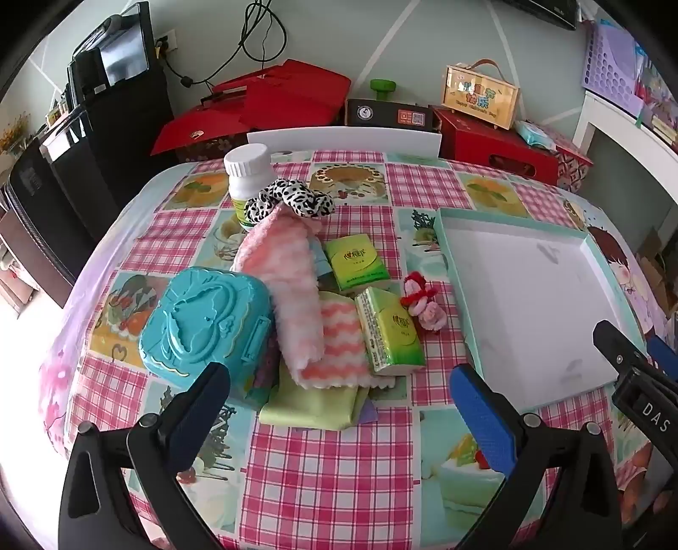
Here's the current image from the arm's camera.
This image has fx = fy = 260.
depth of the desk at (330,487)
A rough figure will do. 146 mm
How much farther from the viewer is the white bottle at (247,178) than the folded pink zigzag cloth at (341,343)? A rough figure will do. 58 mm
Answer this for the image: the pale green cloth at (309,406) closer to the camera than the spot at (388,111)? Yes or no? Yes
Camera distance of the spot at (540,368)? A rough figure will do. 184 mm
Taking depth into account, what's the distance between the folded pink zigzag cloth at (341,343) and the pale green cloth at (309,406)? A rough figure will do. 50 mm
i need the depth for the spot at (206,291)
A rough figure will do. 144 mm
